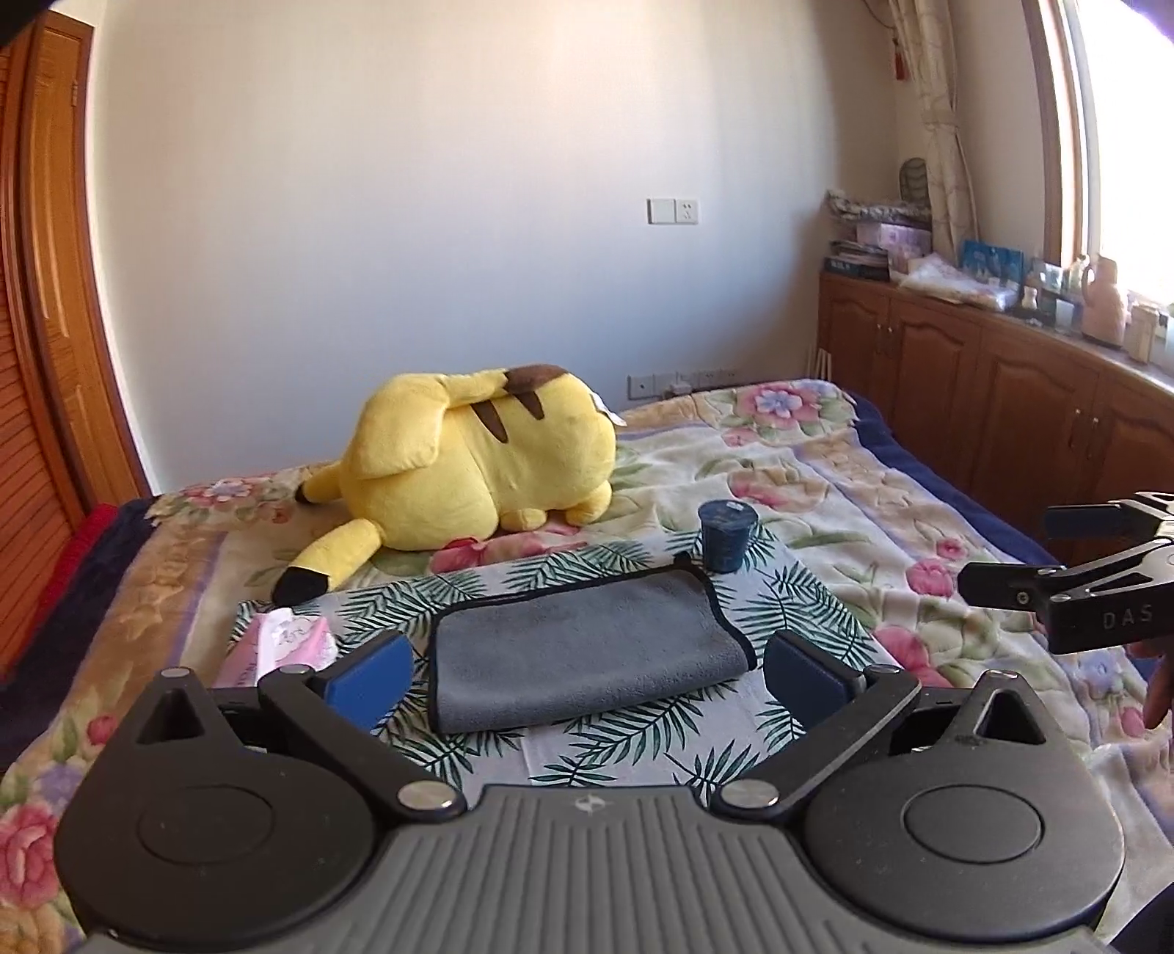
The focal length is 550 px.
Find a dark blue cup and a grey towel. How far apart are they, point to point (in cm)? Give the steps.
Dark blue cup: at (727, 521), depth ≈ 59.4 cm
Grey towel: at (540, 657), depth ≈ 49.6 cm
Offset across the image ≈ 23.4 cm
Depth offset = 59.4 - 49.6 = 9.8 cm
Straight-line distance = sqrt(offset across the image^2 + depth offset^2) = sqrt(23.4^2 + 9.8^2) = 25.4 cm
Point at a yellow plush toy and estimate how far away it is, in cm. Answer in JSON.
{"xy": [446, 459], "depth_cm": 67.7}
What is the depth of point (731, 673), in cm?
46.2
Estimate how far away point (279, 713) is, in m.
0.077
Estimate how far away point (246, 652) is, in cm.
40.9
